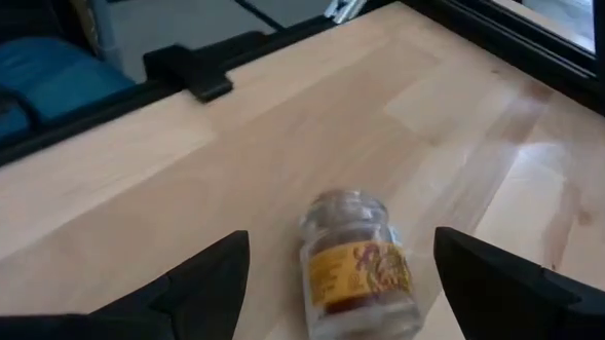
how far left-right is the small round spice jar at (355, 261) relative to the hand
[mm] A rough figure will do. Format: JSON Use signs: + is right.
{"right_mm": 7}
distance camera the small round spice jar at (355, 261)
[mm] A rough figure will do. Format: JSON
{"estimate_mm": 115}
How much up-down offset separates the small round spice jar at (355, 261) from the TCP's approach line in the tool frame? [mm] A rough figure will do. Format: JSON Use signs: + is up.
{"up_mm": -9}
